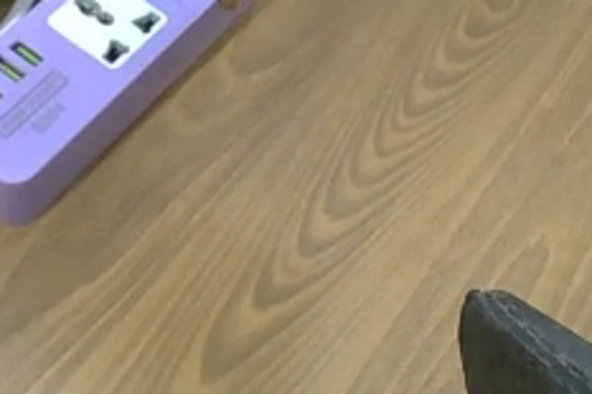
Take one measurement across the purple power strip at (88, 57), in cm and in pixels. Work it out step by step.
Physical size ~ 5.5 cm
Endpoints: (39, 6), (141, 112)
Apparent size = sqrt((141 - 39)**2 + (112 - 6)**2) = 147 px
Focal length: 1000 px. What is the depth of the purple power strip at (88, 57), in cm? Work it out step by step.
Distance from the camera = focal length * physical size / apparent size = 1000 * 5.5 / 147 = 37.4 cm
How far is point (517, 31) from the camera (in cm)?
46.8
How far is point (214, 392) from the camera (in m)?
0.34
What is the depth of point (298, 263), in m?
0.38
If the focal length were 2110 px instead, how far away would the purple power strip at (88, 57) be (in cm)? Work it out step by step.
Distance from the camera = focal length * physical size / apparent size = 2110 * 5.5 / 147 = 78.9 cm
